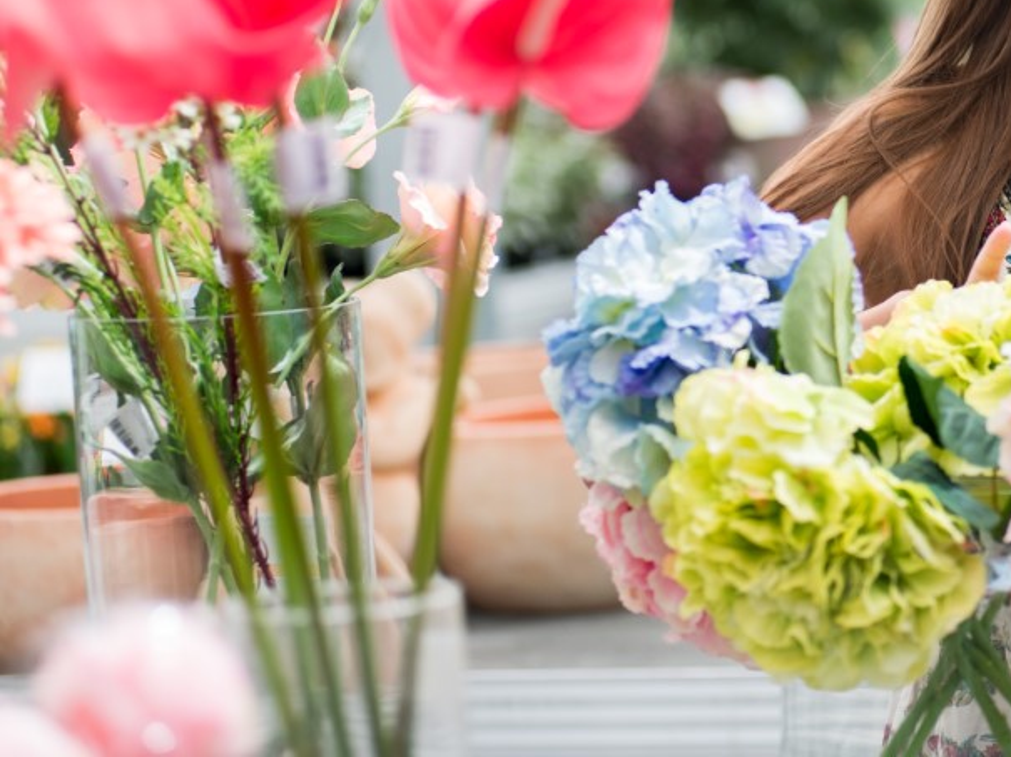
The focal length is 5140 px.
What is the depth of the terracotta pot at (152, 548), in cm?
277.5
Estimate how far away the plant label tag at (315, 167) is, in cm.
216.7
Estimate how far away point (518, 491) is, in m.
3.592
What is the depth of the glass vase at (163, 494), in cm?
275.5
